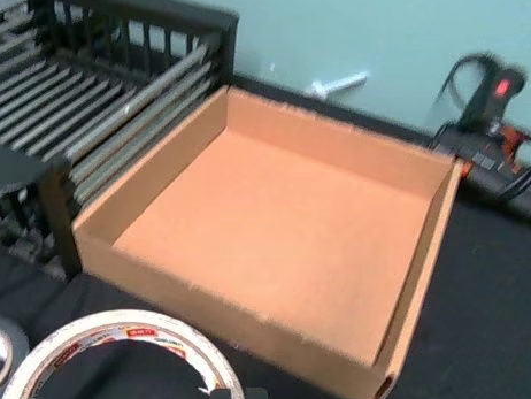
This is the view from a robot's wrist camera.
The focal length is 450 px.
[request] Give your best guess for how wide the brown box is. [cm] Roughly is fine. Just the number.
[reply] 20
